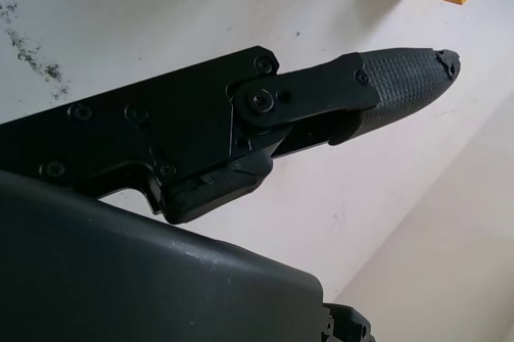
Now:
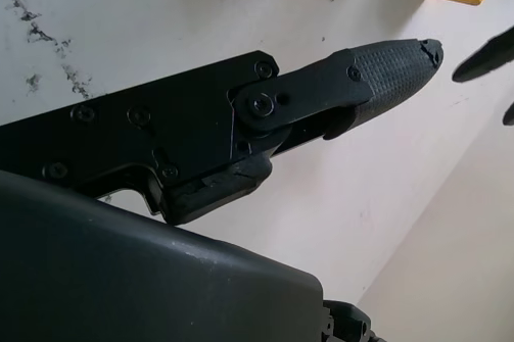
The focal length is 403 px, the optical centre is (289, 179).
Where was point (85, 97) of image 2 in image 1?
[32, 66]
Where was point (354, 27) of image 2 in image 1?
[331, 24]
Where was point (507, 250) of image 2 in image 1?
[485, 264]
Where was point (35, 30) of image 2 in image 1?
out of view
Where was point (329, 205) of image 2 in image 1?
[301, 203]
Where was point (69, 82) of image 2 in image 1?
[15, 48]
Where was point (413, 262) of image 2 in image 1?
[391, 270]
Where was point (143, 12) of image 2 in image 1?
out of view
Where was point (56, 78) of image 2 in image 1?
[0, 43]
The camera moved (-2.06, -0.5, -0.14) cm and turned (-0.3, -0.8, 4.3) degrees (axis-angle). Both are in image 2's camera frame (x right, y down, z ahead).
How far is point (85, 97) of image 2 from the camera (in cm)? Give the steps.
Same point in image 1: (32, 66)
Lens distortion: small
With the camera's turn undone = (32, 66) rotated by (0.3, 0.8, -4.3) degrees = (32, 84)
Disparity in x = 32 − 85 = -53 px
Pixels from centre = 32 − 289 = -257 px
Depth = (focal length × move right − pixels from centre × move ahead) ÷ disparity = (403 × (-2.06) − (-257) × (-0.14)) ÷ (-53) = (-830.18 − 35.98) ÷ (-53) = -866.16 ÷ (-53) = 16.3 cm
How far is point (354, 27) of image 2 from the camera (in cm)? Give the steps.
Same point in image 1: (331, 24)
Lens distortion: small
With the camera's turn undone = (331, 24) rotated by (0.3, 0.8, -4.3) degrees = (325, 18)
Disparity in x = 325 − 354 = -29 px
Pixels from centre = 325 − 289 = 36 px
Depth = (focal length × move right − pixels from centre × move ahead) ÷ disparity = (403 × (-2.06) − 36 × (-0.14)) ÷ (-29) = (-830.18 − (-5.04)) ÷ (-29) = -825.14 ÷ (-29) = 28.5 cm
